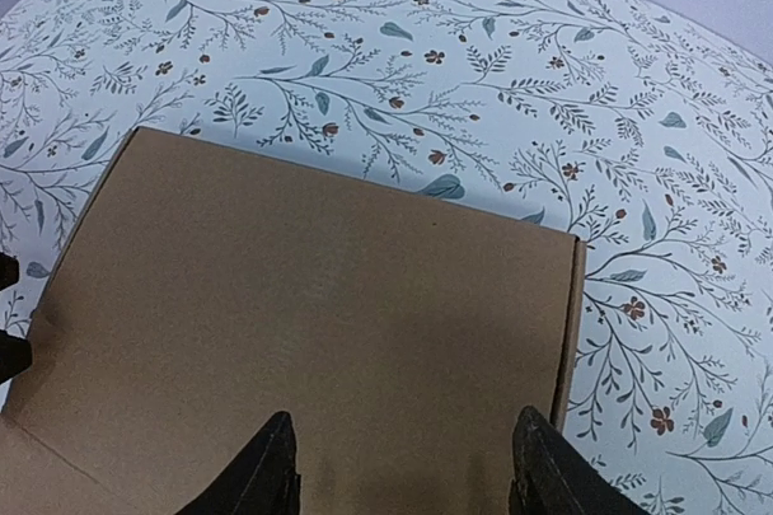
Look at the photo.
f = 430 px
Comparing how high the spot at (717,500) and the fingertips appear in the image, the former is lower.
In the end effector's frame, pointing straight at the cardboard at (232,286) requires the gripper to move down.
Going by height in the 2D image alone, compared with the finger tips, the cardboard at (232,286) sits higher.
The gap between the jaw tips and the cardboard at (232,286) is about 0.119 m.
